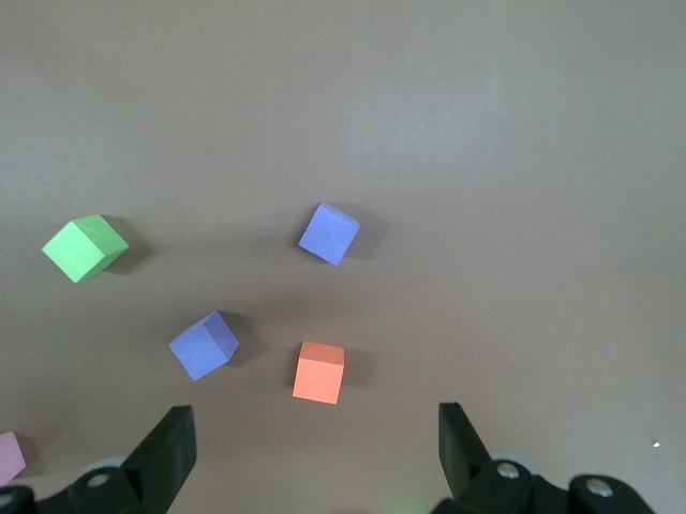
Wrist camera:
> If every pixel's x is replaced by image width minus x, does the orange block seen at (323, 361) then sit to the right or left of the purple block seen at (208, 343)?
left
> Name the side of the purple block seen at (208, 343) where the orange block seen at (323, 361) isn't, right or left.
left
